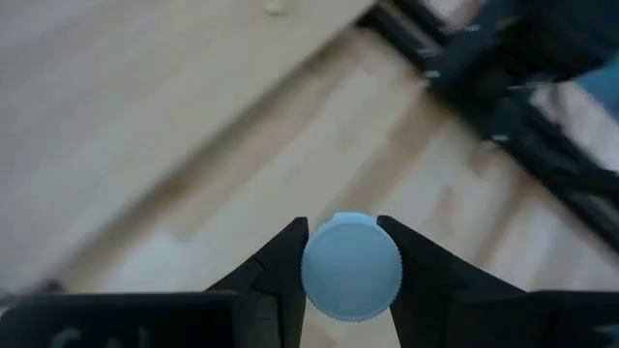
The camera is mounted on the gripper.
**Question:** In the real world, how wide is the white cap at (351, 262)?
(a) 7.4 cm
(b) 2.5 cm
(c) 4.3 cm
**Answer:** (b)

